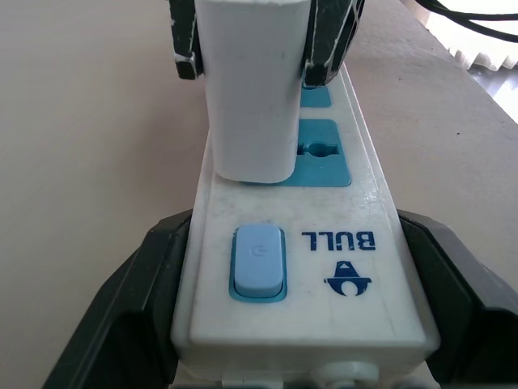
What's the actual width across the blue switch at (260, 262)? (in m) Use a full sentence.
The width across the blue switch at (260, 262) works out to 0.013 metres.
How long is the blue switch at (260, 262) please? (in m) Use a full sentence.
Judging from the image, the blue switch at (260, 262) is about 0.020 metres long.
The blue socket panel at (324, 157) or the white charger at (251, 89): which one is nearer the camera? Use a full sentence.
Looking at the blue socket panel at (324, 157) and the white charger at (251, 89), the camera sits closer to the white charger.
